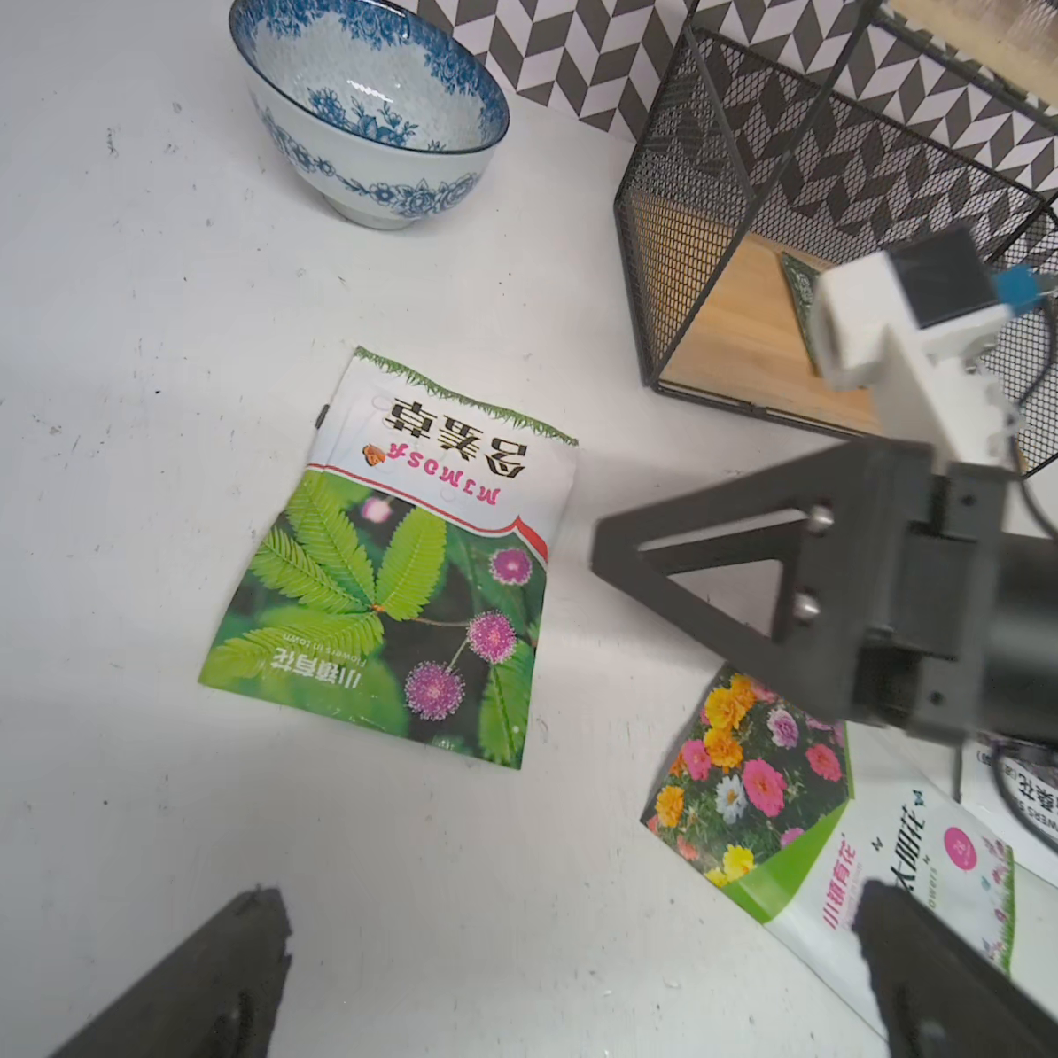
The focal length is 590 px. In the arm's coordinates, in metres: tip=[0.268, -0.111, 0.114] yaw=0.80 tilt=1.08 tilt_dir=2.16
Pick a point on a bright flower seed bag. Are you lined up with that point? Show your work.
Bright flower seed bag: at (379, 627)
Where the gripper would land, going straight down: (406, 918)
Offset right in the picture ≈ -0.019 m
Offset up in the picture ≈ 0.082 m
Picture right, in the arm's axes = (cos(yaw), sin(yaw)) = (cos(0.80), sin(0.80)) = (0.697, 0.717)
Picture up, in the arm's axes = (-sin(yaw), cos(yaw)) = (-0.717, 0.697)
Move = offset right × picture right + offset up × picture up = -0.019 × (0.697, 0.717) + 0.082 × (-0.717, 0.697) = (-0.072, 0.044) m
New position = tip + move = (0.268, -0.111) + (-0.072, 0.044) = (0.196, -0.067) m
Distance to move = √((-0.072)² + 0.044²) = 0.084 m
Lined up (within 0.02 m)? 0.084 ≥ 0.02, so no
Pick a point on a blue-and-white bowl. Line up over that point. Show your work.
Blue-and-white bowl: at (379, 103)
Where the gripper would land, going straight down: (406, 918)
Offset right in the picture ≈ -0.058 m
Offset up in the picture ≈ 0.345 m
Picture right, in the arm's axes = (cos(yaw), sin(yaw)) = (cos(0.80), sin(0.80)) = (0.697, 0.717)
Picture up, in the arm's axes = (-sin(yaw), cos(yaw)) = (-0.717, 0.697)
Move = offset right × picture right + offset up × picture up = -0.058 × (0.697, 0.717) + 0.345 × (-0.717, 0.697) = (-0.288, 0.199) m
New position = tip + move = (0.268, -0.111) + (-0.288, 0.199) = (-0.020, 0.088) m
Distance to move = √((-0.288)² + 0.199²) = 0.350 m
Lined up before the move (within 0.02 m)? 0.350 ≥ 0.02, so no
